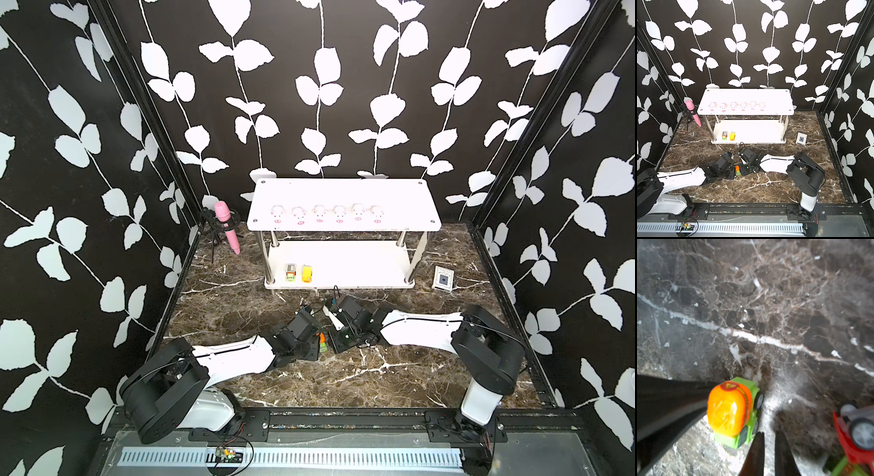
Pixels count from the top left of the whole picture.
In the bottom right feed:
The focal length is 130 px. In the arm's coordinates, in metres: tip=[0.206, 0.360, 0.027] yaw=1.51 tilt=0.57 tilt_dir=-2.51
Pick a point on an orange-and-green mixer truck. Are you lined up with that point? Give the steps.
Orange-and-green mixer truck: pixel (729, 413)
Going straight down, the gripper lands at: (768, 436)
Gap right in the picture ≈ -0.014 m
Gap up in the picture ≈ 0.022 m
Picture right, in the arm's axes = (cos(yaw), sin(yaw)) = (cos(1.51), sin(1.51)) = (0.061, 0.998)
Picture up, in the arm's axes = (-sin(yaw), cos(yaw)) = (-0.998, 0.061)
Move = gap right · picture right + gap up · picture up = -0.014 · (0.061, 0.998) + 0.022 · (-0.998, 0.061) = (-0.023, -0.013) m
New position = tip + move = (0.206, 0.360) + (-0.023, -0.013) = (0.183, 0.347) m
Length of the move = √((-0.023)² + (-0.013)²) = 0.026 m
Lined up (within 0.02 m)? 0.026 ≥ 0.02, so no
